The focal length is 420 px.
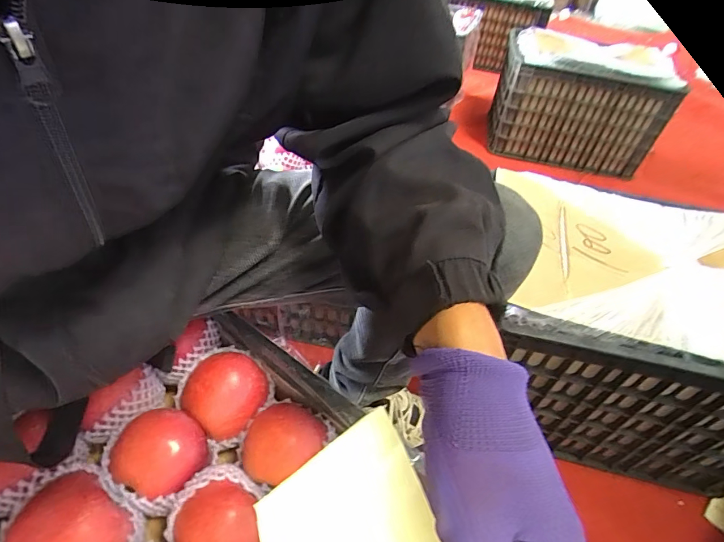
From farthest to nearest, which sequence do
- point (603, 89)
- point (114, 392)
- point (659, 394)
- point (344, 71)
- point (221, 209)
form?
point (603, 89) → point (659, 394) → point (114, 392) → point (221, 209) → point (344, 71)

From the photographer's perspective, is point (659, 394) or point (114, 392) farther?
point (659, 394)

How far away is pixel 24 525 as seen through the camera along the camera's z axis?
0.340 m

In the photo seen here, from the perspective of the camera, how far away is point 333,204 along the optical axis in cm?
32.0

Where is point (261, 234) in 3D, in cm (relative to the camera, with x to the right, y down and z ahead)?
(-9.1, -3.3, 37.7)

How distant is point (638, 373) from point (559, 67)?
99.2 cm

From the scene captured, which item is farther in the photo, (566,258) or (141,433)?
(566,258)

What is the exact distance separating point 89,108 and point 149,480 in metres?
0.341

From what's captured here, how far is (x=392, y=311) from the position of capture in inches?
10.59

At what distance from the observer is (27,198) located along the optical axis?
0.549 feet

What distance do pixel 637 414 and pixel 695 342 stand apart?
0.411 feet

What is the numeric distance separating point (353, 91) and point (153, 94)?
13.7cm

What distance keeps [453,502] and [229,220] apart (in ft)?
0.968

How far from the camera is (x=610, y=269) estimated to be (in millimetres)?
581

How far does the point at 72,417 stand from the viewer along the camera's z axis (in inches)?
15.79

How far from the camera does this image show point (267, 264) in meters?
0.381

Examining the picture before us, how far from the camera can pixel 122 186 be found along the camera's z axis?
0.680ft

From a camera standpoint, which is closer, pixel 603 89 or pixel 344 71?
pixel 344 71

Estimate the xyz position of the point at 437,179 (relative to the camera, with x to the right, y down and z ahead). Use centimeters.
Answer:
(4.9, -5.9, 27.1)

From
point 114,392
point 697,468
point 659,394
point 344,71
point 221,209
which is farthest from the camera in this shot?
point 697,468

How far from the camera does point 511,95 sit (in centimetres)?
120.4

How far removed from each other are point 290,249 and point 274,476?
212mm

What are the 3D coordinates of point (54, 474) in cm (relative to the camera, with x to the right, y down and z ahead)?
(-27.9, 18.5, 37.8)
